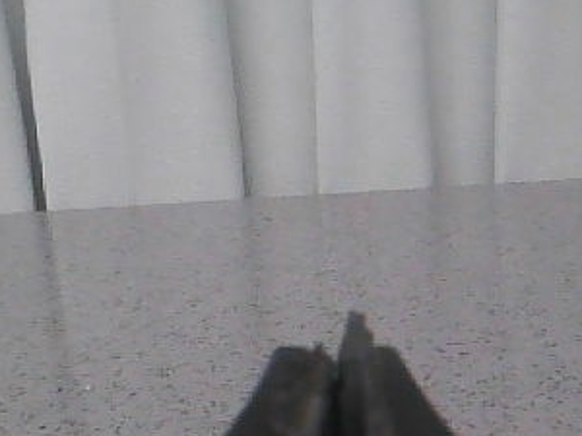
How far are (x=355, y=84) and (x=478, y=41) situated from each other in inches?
3.82

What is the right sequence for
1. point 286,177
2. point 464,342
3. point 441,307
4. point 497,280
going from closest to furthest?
point 464,342 < point 441,307 < point 497,280 < point 286,177

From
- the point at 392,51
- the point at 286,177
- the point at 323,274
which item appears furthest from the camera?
the point at 286,177

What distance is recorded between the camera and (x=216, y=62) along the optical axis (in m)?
0.704

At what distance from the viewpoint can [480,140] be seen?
2.371 ft

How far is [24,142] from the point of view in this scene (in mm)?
740

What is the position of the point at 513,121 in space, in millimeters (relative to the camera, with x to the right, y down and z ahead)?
(166, -73, 703)

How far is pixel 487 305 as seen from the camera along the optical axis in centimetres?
47.6

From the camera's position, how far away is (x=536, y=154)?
71.1cm

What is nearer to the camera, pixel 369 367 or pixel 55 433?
pixel 369 367

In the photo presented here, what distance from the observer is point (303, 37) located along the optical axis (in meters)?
0.707

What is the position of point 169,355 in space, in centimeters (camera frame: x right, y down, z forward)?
(-5.7, 6.5, 45.3)

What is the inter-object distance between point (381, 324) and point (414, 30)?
0.297 meters

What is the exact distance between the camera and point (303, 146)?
0.731 meters

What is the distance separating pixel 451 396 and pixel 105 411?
14.2 cm

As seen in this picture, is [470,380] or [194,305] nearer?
[470,380]

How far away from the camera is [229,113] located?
717 mm

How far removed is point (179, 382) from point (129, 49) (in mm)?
352

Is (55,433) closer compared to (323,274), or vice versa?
(55,433)

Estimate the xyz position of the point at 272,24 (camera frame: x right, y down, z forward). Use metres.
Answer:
(-0.014, -0.145, 0.707)

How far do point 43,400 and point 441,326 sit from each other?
0.184m

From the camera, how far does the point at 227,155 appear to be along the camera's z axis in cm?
72.5

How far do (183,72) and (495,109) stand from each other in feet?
0.771
